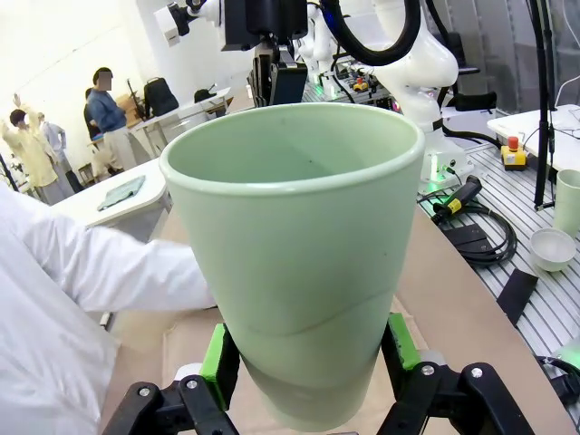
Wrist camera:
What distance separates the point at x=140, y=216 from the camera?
114.2 cm.

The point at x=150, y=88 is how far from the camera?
335.6 cm.

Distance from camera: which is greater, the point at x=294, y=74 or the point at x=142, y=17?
The point at x=142, y=17.

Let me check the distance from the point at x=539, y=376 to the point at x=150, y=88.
400.7 cm.

